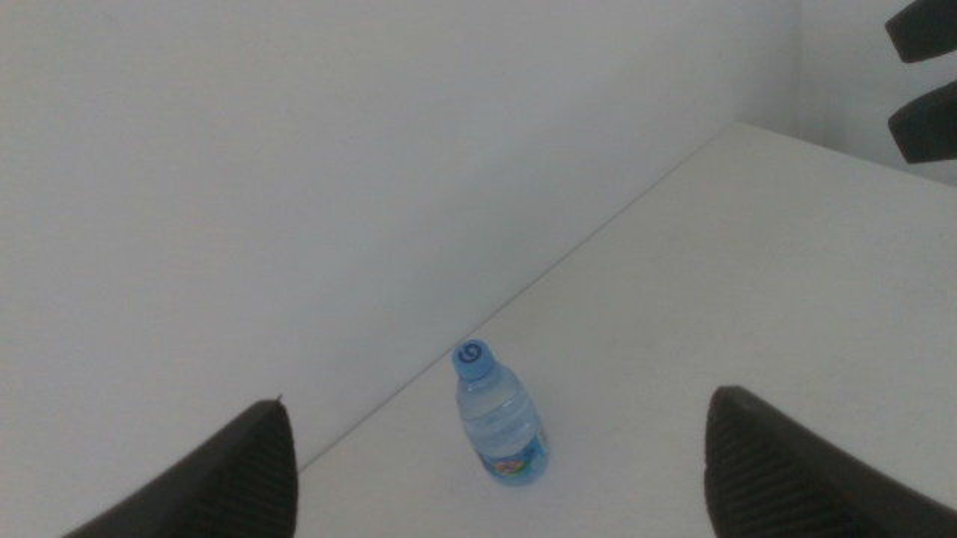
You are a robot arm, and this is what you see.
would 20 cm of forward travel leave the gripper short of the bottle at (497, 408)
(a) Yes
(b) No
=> (a)
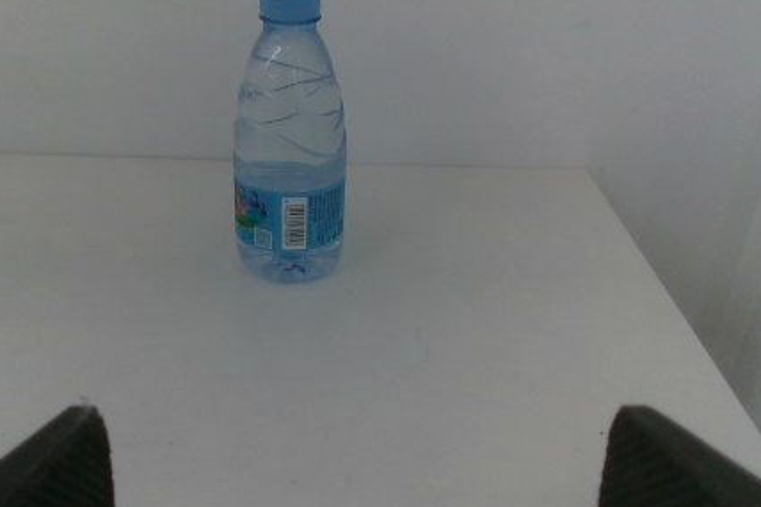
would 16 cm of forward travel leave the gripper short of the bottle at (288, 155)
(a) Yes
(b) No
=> (a)
